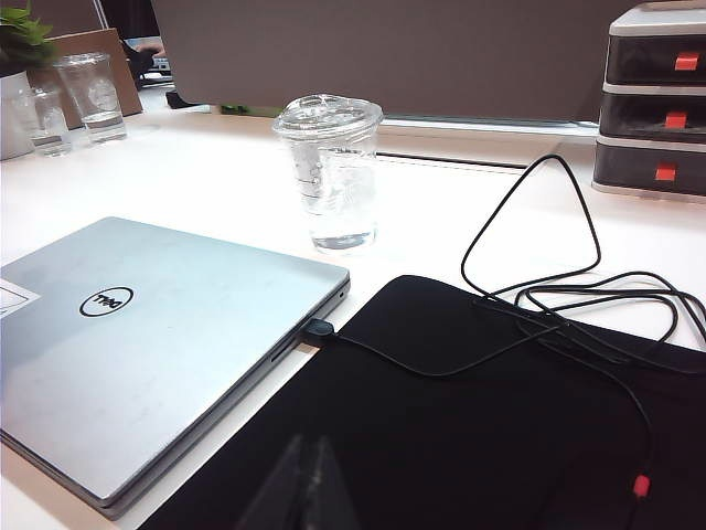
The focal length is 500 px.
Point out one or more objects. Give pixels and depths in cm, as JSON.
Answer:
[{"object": "black mat", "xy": [463, 420], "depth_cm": 27.7}]

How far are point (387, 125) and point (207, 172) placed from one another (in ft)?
0.972

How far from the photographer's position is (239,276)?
41.0 cm

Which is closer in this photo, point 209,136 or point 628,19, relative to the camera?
point 628,19

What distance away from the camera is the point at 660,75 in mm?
444

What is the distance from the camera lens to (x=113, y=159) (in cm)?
82.7

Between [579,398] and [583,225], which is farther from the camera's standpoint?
[583,225]

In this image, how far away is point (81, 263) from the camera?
1.516ft

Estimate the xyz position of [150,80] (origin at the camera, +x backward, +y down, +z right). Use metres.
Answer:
(-1.380, -0.501, -0.571)

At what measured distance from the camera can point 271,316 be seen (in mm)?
357

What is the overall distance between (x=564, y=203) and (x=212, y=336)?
36.3 cm

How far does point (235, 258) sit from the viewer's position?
0.437 meters

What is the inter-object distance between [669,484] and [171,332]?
0.305m

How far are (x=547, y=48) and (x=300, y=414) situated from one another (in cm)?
56.7

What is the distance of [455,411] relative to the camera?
283 millimetres

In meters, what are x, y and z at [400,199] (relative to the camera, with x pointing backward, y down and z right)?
(-0.562, -0.072, 0.047)

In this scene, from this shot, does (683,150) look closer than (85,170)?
Yes

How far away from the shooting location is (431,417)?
0.281 metres
